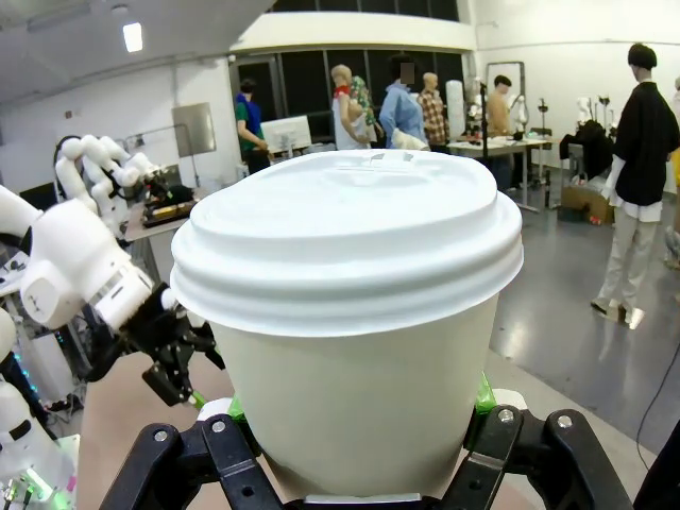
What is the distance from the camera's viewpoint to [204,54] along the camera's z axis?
5434mm

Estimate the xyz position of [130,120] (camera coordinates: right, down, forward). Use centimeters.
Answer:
(-337.1, -231.4, 527.3)

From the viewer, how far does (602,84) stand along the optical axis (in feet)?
15.391

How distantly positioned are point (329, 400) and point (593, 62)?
7021 millimetres

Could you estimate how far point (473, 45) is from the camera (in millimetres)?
6867

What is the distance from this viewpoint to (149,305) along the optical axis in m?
0.447

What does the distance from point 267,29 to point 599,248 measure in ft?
18.894

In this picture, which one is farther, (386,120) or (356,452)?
(386,120)

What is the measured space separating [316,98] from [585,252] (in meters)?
5.007

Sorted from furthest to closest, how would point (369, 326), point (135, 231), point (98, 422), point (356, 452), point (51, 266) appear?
1. point (135, 231)
2. point (98, 422)
3. point (51, 266)
4. point (356, 452)
5. point (369, 326)

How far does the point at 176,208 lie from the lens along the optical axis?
6.741 feet

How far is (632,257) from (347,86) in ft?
8.347

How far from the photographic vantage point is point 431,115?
4.192 metres

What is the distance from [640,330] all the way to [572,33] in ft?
18.017

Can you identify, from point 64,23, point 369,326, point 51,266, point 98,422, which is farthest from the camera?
point 64,23

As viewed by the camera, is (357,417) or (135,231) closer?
(357,417)

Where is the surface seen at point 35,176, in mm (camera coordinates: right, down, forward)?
(-4949, -1430, 4771)

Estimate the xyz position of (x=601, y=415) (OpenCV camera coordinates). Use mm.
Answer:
(1257, 726, 1462)

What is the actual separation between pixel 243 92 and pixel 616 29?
221.73 inches

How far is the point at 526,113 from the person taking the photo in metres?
5.021

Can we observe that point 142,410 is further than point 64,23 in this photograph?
No

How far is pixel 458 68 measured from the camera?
7044 mm

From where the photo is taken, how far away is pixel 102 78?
4.837 meters
